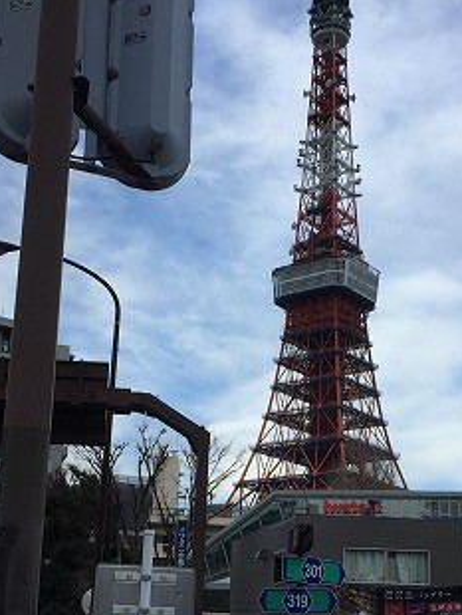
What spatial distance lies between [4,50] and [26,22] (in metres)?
0.14

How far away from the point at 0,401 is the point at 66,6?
12193 mm

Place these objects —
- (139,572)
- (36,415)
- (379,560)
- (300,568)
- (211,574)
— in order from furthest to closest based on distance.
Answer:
(211,574)
(379,560)
(300,568)
(139,572)
(36,415)

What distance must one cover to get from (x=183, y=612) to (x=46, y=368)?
12.5ft

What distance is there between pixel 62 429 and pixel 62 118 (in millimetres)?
11917

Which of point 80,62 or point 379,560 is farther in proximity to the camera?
point 379,560

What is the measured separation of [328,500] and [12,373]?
50952mm

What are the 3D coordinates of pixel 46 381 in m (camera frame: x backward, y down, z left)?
(-4.12, 0.29, 0.71)

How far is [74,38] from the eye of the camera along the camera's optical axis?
171 inches

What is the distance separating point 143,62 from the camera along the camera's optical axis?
455 centimetres

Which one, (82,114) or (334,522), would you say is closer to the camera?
(82,114)

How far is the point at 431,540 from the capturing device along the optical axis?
38.2 meters

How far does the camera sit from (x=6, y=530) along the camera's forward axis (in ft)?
12.7

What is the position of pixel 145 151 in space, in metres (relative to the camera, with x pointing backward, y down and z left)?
(-4.52, -0.64, 0.35)

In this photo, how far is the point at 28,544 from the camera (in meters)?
3.85

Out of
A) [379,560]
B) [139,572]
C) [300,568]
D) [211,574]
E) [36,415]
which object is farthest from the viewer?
[211,574]

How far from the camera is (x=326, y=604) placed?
580 inches

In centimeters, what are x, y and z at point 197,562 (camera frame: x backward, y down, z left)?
(-1621, 391, 52)

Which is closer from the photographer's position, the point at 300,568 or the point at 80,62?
the point at 80,62

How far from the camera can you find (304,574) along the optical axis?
1452 centimetres

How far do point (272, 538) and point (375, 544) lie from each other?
14.7 feet

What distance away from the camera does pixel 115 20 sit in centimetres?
467

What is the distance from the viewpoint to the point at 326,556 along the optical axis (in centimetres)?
3702
